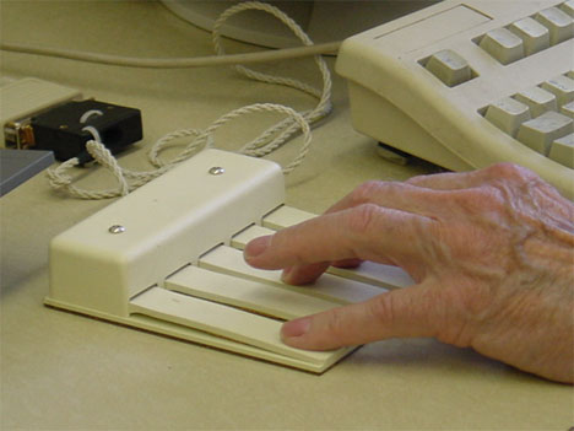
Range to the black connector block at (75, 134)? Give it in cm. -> Looks like 72.1 centimeters.
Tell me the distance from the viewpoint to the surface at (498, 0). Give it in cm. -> The camera is 75.8 centimeters from the surface at (498, 0).
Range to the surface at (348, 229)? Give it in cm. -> Close to 58.4 centimeters.
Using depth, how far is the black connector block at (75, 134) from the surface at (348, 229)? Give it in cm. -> Looks like 18.7 centimeters.
